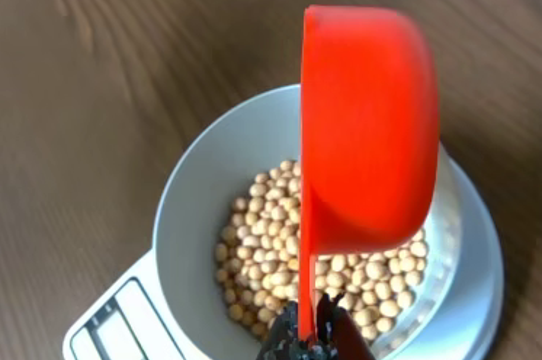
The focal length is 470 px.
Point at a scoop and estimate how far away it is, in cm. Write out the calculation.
Pixel: (369, 112)
Edge pixels: (303, 172), (435, 174)
Apparent span = sqrt((435 - 303)**2 + (174 - 172)**2) = 132 px
Real span ~ 2.8 cm
Distance = focal length * real span / apparent span = 470 * 2.8 / 132 = 10.0 cm
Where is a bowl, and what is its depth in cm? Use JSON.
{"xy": [250, 140], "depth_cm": 21.7}
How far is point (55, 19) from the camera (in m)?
0.414
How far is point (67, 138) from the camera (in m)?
0.349
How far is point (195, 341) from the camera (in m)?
0.169
